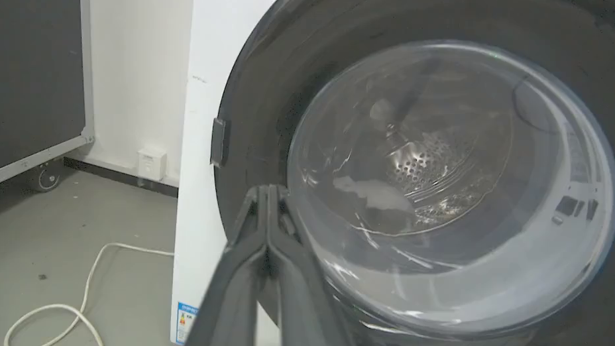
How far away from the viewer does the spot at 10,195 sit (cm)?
95.2 centimeters
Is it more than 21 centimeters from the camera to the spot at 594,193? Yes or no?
Yes
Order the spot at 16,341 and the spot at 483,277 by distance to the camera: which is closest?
The spot at 483,277
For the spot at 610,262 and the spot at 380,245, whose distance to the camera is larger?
The spot at 380,245
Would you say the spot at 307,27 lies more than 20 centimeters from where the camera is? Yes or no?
Yes
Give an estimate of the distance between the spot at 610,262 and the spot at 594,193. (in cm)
8.4 centimeters
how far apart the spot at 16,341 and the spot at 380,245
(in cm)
71.6 centimeters
